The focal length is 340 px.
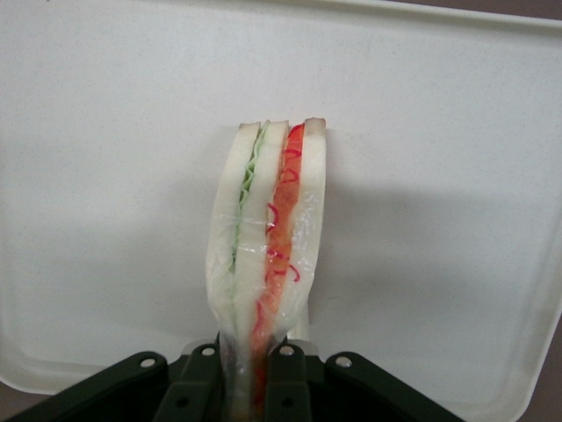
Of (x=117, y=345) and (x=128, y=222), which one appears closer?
(x=128, y=222)

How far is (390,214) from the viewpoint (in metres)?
0.212

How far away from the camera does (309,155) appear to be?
16.4 cm

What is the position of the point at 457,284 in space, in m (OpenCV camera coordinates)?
(0.114, 0.045, 0.223)

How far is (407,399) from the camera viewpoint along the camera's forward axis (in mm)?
92

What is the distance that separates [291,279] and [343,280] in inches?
3.82

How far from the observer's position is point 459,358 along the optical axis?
23.7cm

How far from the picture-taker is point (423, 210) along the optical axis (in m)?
0.211

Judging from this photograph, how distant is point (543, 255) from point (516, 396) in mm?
106

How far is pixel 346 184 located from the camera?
20.8 centimetres

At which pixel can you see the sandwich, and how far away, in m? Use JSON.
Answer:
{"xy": [268, 255], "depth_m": 0.137}

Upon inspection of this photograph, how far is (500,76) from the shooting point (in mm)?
190

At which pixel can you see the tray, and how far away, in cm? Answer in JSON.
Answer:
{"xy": [106, 176], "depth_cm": 21.0}

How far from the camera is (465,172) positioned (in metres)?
0.205

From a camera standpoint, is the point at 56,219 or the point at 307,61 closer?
the point at 307,61

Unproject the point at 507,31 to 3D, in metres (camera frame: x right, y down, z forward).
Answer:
(0.122, -0.100, 0.184)

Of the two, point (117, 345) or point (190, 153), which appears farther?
point (117, 345)

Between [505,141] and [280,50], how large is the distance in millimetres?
142

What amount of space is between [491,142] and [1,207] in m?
0.305
